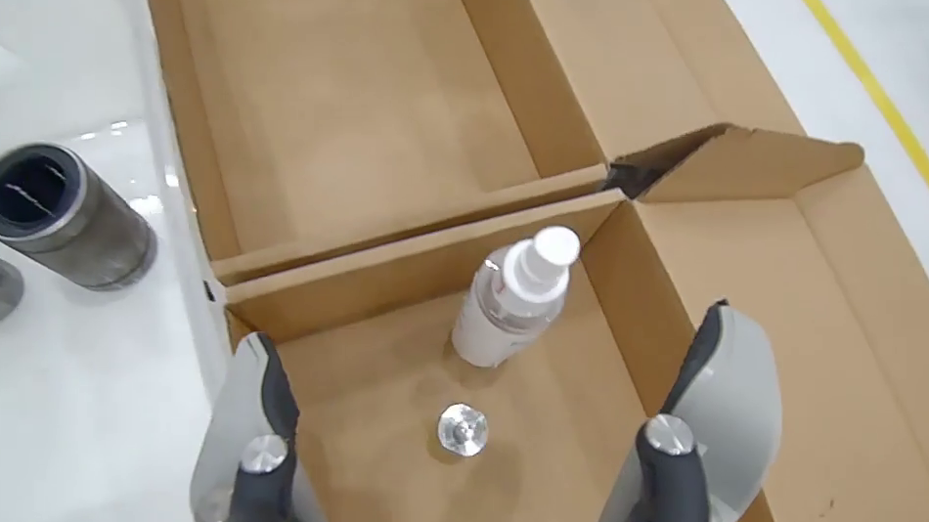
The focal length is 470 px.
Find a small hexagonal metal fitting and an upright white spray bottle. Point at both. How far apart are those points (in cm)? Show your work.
Small hexagonal metal fitting: pixel (463, 429), depth ≈ 26.8 cm
Upright white spray bottle: pixel (508, 300), depth ≈ 18.7 cm
Offset in the image plane ≈ 7.4 cm
Depth offset = 26.8 - 18.7 = 8.1 cm
Distance = √(offset in the image plane² + depth offset²) = √(7.4² + 8.1²) = 11.0 cm
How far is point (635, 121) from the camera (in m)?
0.291
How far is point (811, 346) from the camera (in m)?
0.295
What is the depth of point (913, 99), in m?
1.466
